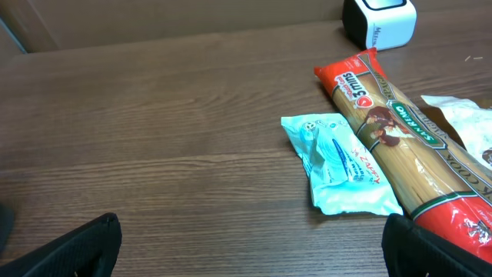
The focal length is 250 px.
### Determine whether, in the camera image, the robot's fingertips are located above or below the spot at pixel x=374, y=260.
above

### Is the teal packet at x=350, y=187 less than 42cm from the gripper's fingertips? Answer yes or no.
yes

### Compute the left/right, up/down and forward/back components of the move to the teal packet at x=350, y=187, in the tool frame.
9.8cm to the right, then 7.1cm down, then 12.0cm forward

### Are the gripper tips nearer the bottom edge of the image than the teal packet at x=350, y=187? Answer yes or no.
yes

